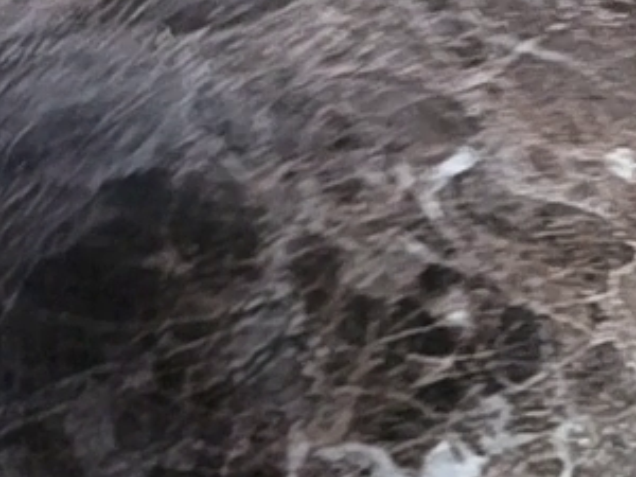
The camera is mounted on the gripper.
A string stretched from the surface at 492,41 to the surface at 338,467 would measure 0.086 m.
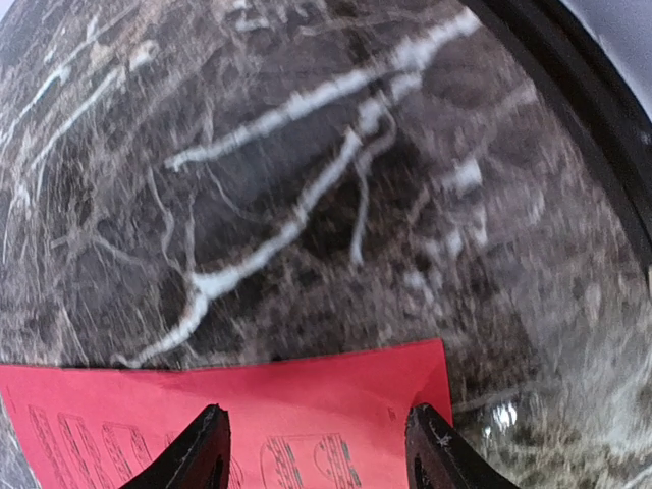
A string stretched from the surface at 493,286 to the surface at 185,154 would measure 0.109 m.
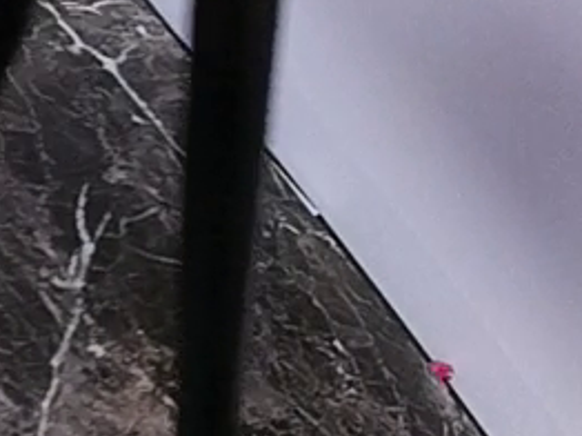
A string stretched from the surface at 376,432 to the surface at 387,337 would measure 0.083 m.
